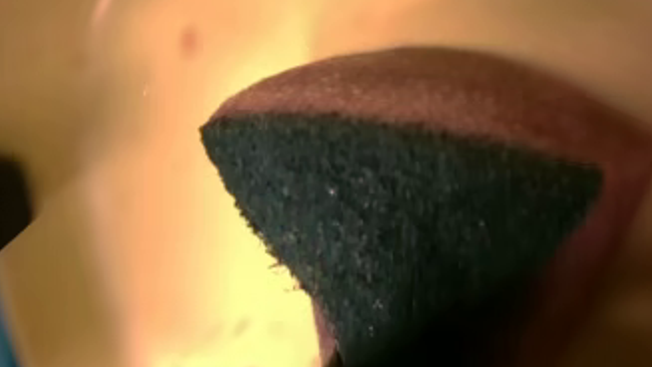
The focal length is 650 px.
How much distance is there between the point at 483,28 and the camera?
0.088m

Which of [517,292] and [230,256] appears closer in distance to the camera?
[517,292]

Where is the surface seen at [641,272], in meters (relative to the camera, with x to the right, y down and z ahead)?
(0.042, 0.012, 0.083)

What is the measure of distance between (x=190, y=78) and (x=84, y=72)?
0.025 m

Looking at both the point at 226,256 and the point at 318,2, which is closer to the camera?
the point at 318,2

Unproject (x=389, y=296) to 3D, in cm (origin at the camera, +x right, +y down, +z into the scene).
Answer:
(0.8, 1.4, 8.4)

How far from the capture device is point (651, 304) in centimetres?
8.3

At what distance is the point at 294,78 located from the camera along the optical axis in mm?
102

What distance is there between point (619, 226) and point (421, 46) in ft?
0.122

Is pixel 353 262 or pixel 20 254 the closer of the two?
pixel 353 262

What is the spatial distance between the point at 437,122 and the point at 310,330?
0.053m

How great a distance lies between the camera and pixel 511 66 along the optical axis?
0.086m

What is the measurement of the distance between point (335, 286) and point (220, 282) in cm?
4.6

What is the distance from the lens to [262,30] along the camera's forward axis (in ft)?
0.350

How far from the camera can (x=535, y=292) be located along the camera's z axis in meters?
0.086

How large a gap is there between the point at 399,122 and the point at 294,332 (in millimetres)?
54

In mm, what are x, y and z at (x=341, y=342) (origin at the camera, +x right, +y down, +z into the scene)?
(2, 21, 88)

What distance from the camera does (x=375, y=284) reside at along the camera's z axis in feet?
0.279

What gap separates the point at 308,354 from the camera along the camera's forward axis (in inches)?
4.78

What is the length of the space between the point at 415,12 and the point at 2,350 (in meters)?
0.150

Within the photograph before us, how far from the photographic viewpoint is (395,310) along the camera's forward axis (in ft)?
0.276
